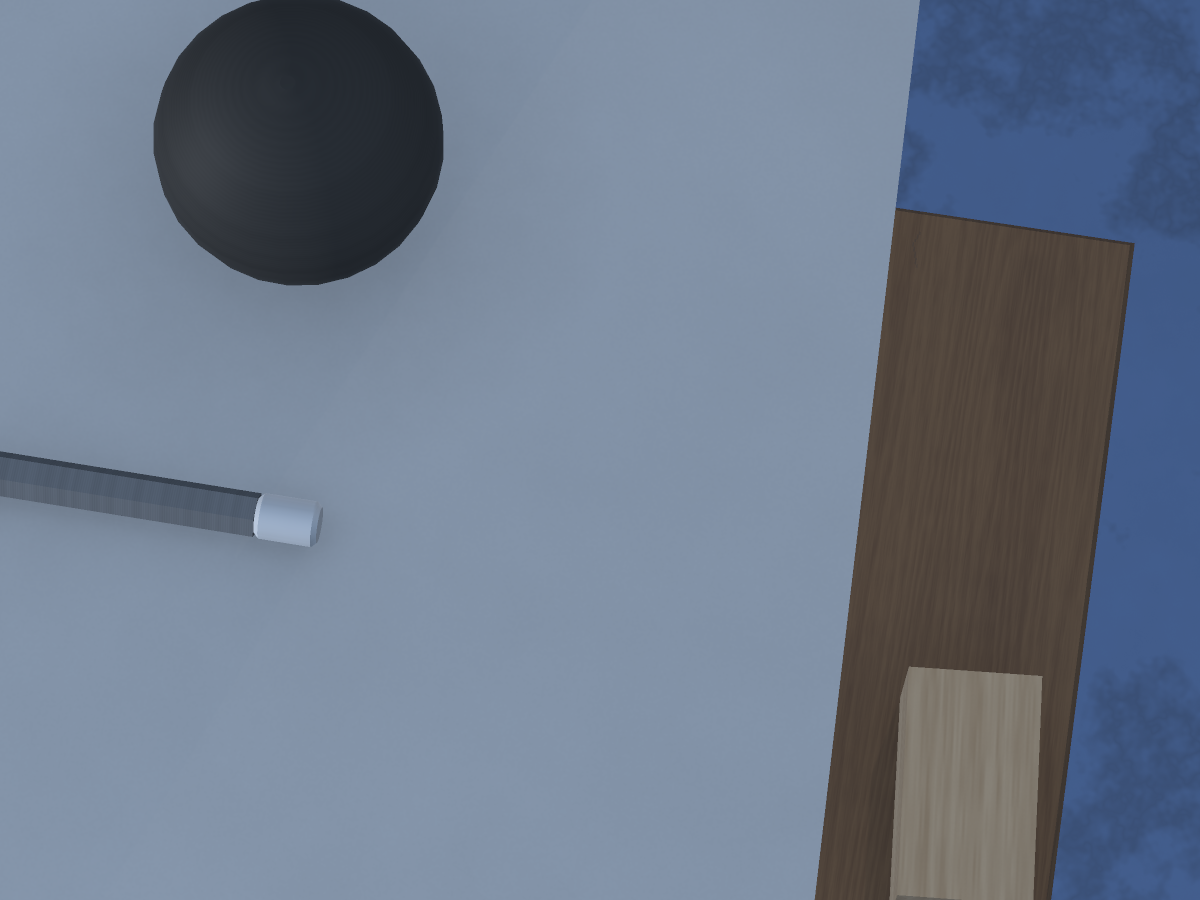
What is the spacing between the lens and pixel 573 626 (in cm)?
76.3

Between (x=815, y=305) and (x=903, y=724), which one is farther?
(x=903, y=724)

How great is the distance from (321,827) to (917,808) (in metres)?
0.708

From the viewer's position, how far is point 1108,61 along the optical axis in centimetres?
252.0

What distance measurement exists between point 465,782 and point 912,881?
69.4 cm

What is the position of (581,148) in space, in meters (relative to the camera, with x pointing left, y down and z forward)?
(0.004, -0.061, 0.794)

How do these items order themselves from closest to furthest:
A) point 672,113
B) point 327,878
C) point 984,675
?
1. point 327,878
2. point 672,113
3. point 984,675

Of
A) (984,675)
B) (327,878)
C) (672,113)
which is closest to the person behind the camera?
(327,878)

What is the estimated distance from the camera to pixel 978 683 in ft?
4.755

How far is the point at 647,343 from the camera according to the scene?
781 millimetres

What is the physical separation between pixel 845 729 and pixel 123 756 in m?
0.762

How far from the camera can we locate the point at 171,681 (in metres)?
0.760

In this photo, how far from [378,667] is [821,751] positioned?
88mm

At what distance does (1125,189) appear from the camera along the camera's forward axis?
2492 mm

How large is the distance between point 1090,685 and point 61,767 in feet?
5.539

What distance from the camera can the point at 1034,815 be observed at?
1.434 metres

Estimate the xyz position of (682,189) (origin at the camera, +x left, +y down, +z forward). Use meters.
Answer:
(-0.017, -0.053, 0.791)

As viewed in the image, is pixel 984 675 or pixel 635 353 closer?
pixel 635 353

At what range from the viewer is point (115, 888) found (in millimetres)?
747

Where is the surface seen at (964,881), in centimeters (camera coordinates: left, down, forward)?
(-13.3, 15.8, 142.6)

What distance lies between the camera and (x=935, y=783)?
1438 mm

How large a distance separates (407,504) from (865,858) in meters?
0.734
